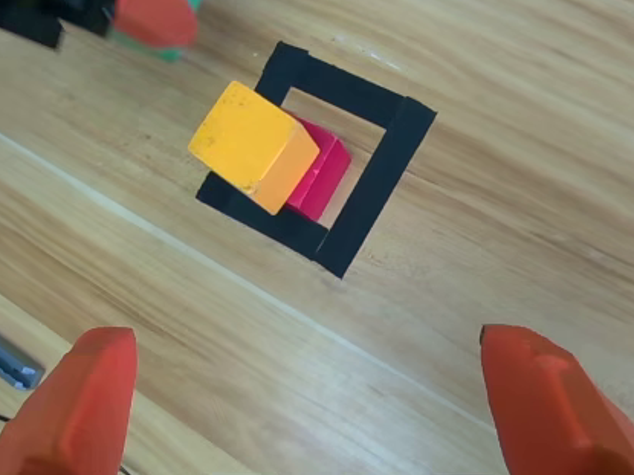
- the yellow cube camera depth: 261 millimetres
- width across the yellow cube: 52 millimetres
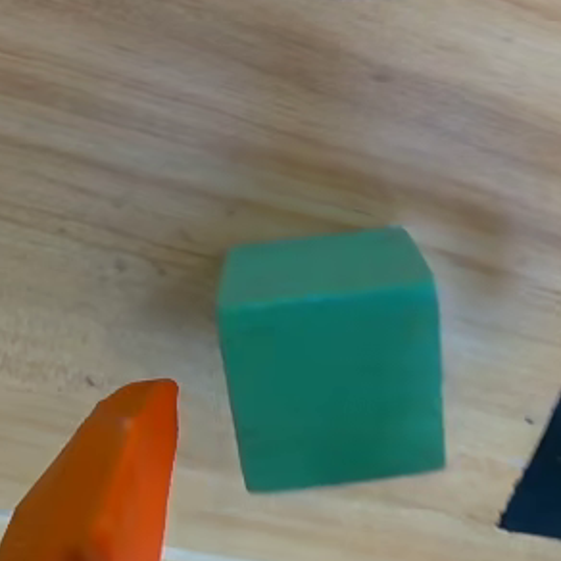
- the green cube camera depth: 139 millimetres
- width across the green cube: 40 millimetres
